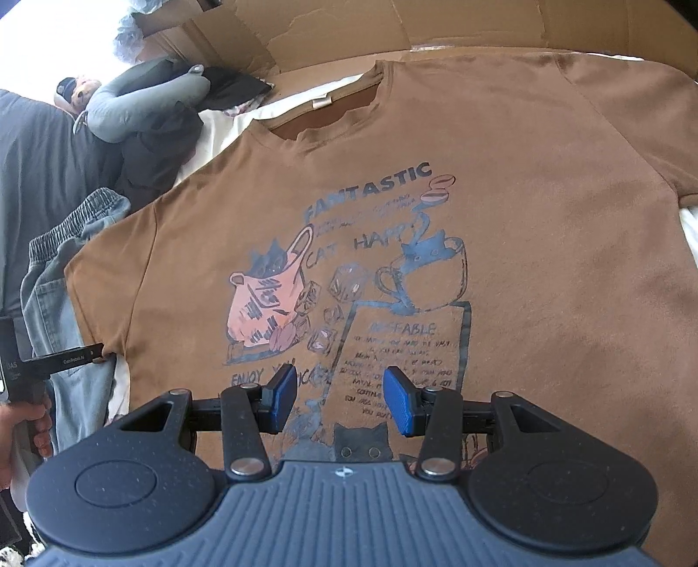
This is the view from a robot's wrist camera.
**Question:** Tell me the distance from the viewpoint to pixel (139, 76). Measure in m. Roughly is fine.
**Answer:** 0.48 metres

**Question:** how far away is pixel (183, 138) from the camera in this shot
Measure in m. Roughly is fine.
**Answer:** 0.42 metres

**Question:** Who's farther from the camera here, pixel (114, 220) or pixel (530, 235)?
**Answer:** pixel (114, 220)

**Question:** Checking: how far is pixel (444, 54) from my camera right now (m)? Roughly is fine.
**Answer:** 0.34 metres

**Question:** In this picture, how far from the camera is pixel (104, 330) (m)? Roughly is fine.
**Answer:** 0.36 metres

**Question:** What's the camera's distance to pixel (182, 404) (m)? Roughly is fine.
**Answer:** 0.08 metres

